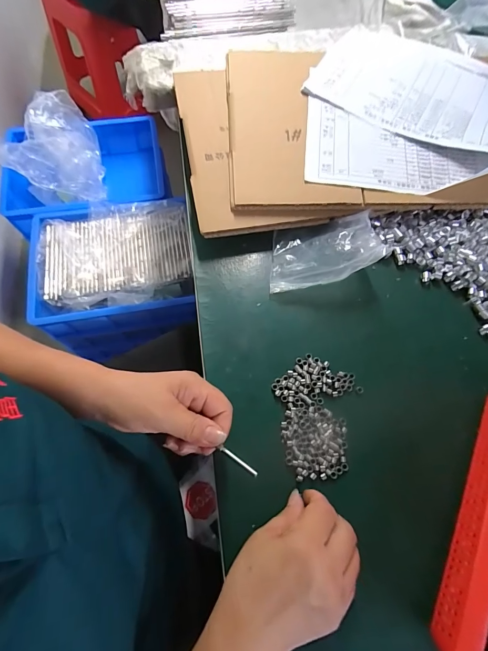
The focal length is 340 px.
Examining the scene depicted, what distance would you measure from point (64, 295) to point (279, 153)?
59.0cm

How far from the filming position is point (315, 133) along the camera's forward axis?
0.466m

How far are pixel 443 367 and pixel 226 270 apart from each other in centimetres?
28.8

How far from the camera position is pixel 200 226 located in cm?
41.6

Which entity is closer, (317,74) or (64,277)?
(317,74)

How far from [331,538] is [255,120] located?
50.8cm

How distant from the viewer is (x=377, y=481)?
0.389m

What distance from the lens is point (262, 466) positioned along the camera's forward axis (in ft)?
1.120

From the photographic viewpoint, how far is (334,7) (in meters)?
0.690

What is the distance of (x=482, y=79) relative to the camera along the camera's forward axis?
0.507 metres

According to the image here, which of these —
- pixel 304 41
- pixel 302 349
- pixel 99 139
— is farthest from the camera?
pixel 99 139

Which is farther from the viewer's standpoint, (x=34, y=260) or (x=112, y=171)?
(x=112, y=171)

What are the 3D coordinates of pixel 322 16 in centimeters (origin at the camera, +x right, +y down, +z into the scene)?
(16.1, -63.7, 69.8)

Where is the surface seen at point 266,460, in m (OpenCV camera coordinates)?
(0.023, 0.137, 0.344)

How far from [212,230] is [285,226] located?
9.7cm

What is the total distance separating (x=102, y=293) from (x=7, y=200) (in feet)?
1.401

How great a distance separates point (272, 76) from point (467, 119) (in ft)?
0.928

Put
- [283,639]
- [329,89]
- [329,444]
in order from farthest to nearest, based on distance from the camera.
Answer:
[329,89] > [329,444] > [283,639]

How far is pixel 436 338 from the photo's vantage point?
0.418 meters

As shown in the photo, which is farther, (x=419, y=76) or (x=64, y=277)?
(x=64, y=277)

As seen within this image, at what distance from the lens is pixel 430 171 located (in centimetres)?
44.9

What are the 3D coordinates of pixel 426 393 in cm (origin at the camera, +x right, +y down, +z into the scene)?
(21.5, 8.0, 39.9)

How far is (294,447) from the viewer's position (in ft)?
1.142
